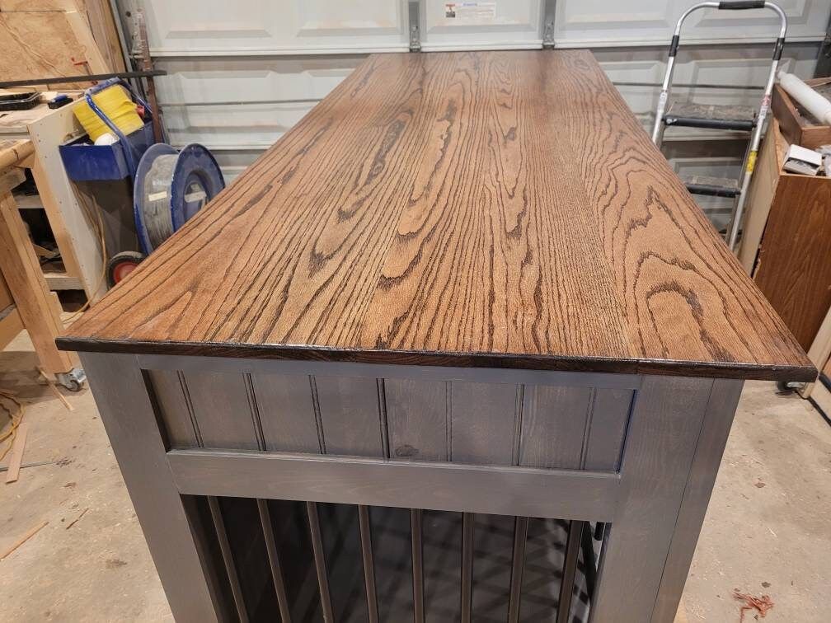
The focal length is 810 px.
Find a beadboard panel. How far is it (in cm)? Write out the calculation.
Pixel: (395, 416)
Edge pixels: (155, 406), (624, 429)
Size in the image = sqrt((624 - 155)^2 + (429 - 406)^2) = 470 px
Actual size ≈ 56.6 cm
Depth = focal length * actual size / size in the image = 810 * 56.6 / 470 = 97.5 cm
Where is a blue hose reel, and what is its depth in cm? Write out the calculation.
Pixel: (172, 190)
Edge pixels: (138, 242), (202, 146)
Size in the image = sqrt((202 - 138)^2 + (242 - 146)^2) = 115 px
Actual size ≈ 30.8 cm
Depth = focal length * actual size / size in the image = 810 * 30.8 / 115 = 216.9 cm
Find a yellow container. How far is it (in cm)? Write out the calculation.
Pixel: (111, 110)
Edge pixels: (75, 117), (134, 109)
Size in the image = sqrt((134 - 75)^2 + (117 - 109)^2) = 60 px
Actual size ≈ 16.7 cm
Depth = focal length * actual size / size in the image = 810 * 16.7 / 60 = 225.4 cm
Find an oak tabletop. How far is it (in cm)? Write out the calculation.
Pixel: (453, 236)
Edge pixels: (58, 341), (721, 242)
Size in the image = sqrt((721 - 58)^2 + (341 - 242)^2) = 670 px
Actual size ≈ 87.9 cm
Depth = focal length * actual size / size in the image = 810 * 87.9 / 670 = 106.3 cm
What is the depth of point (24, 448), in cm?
183.7
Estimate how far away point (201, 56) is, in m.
2.62
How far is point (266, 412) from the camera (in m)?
0.99
